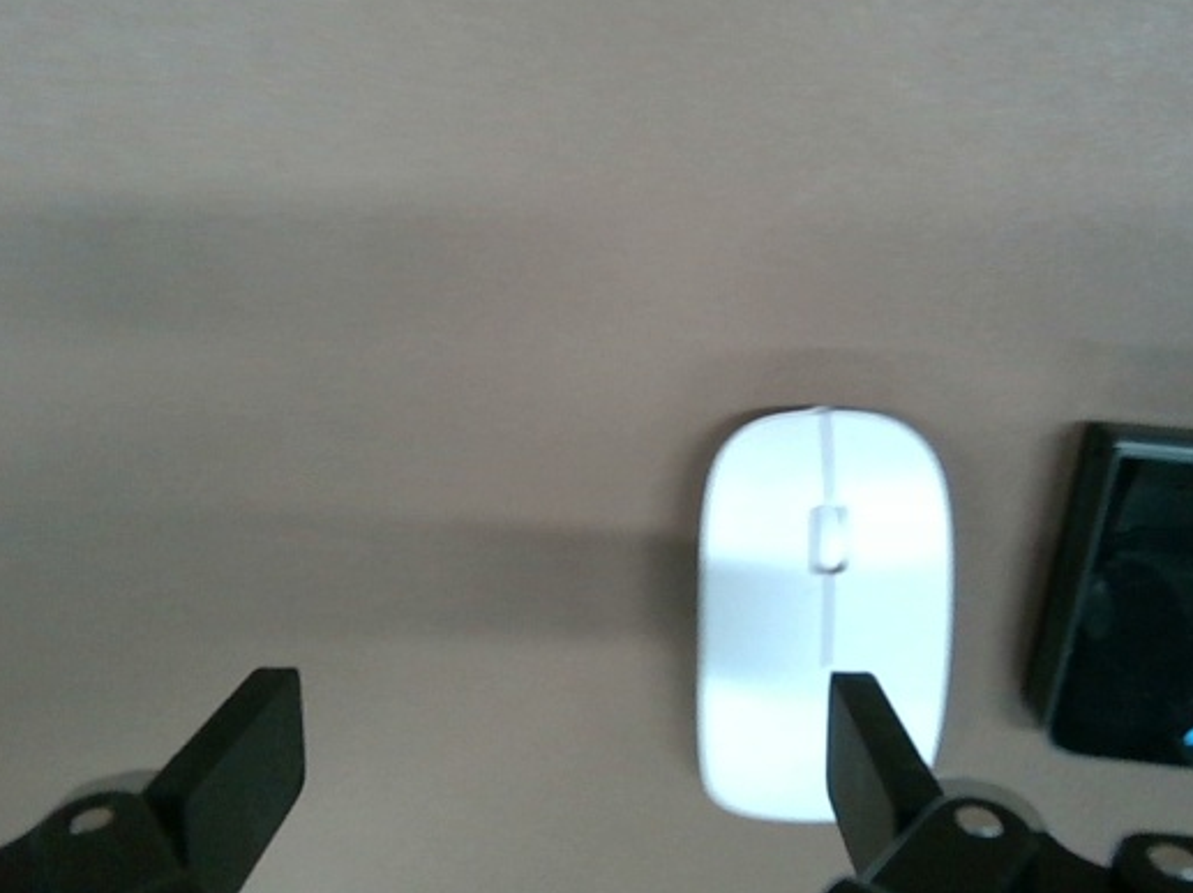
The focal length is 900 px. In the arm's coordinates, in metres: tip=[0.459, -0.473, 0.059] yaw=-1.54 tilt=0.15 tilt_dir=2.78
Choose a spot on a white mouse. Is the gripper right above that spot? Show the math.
White mouse: at (827, 520)
Going straight down, the gripper lands at: (595, 572)
Gap right in the picture: about 0.055 m
Gap up in the picture: about 0.022 m
Picture right, in the arm's axes = (cos(yaw), sin(yaw)) = (cos(-1.54), sin(-1.54)) = (0.031, -1.000)
Picture up, in the arm's axes = (-sin(yaw), cos(yaw)) = (1.000, 0.031)
Move = gap right * picture right + gap up * picture up = 0.055 * (0.031, -1.000) + 0.022 * (1.000, 0.031) = (0.024, -0.054) m
New position = tip + move = (0.459, -0.473) + (0.024, -0.054) = (0.483, -0.527) m
Distance to move = sqrt(0.024^2 + (-0.054)^2) = 0.059 m
Lined up (within 0.02 m)? 0.059 >= 0.02, so no
